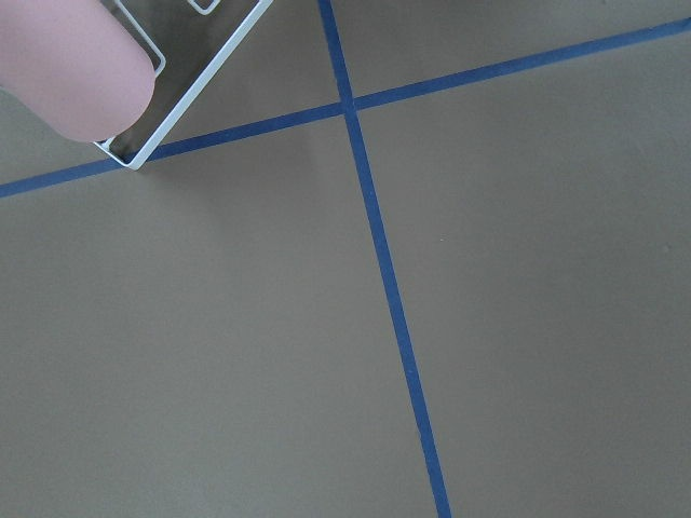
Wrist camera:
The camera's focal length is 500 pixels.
Question: the depth at the surface at (217, 310)?
a. 780 millimeters
b. 382 millimeters
c. 3260 millimeters
d. 1595 millimeters
Answer: b.

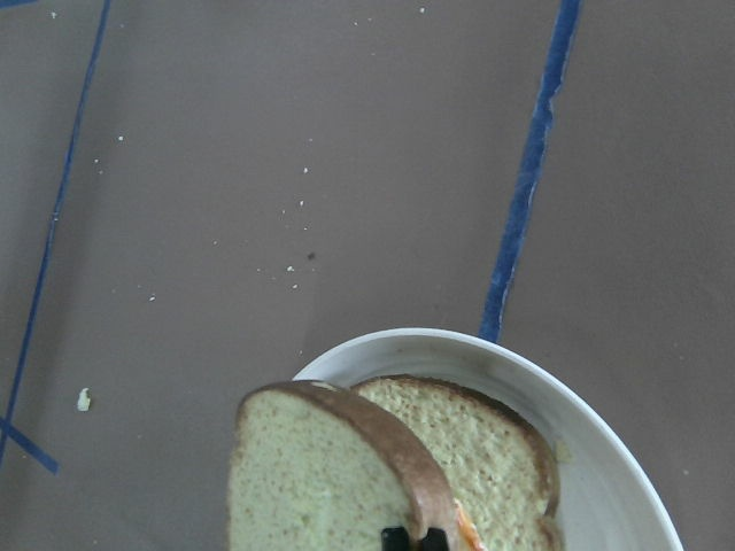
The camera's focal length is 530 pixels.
Question: the depth at the surface at (701, 429)?
a. 186 millimeters
b. 119 millimeters
Answer: a.

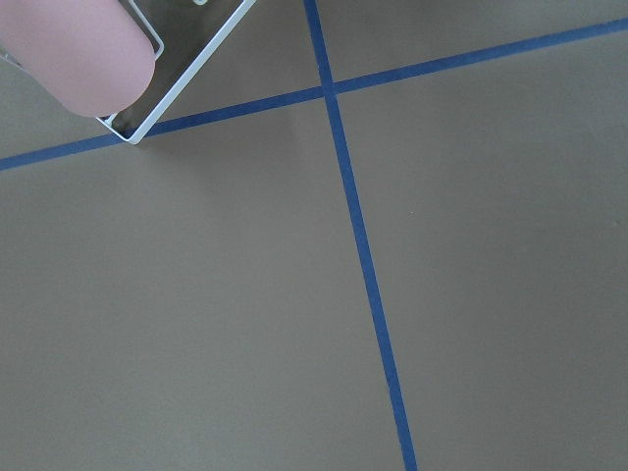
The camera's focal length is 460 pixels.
Question: the depth at the surface at (583, 154)?
a. 374 millimeters
b. 245 millimeters
c. 160 millimeters
Answer: a.

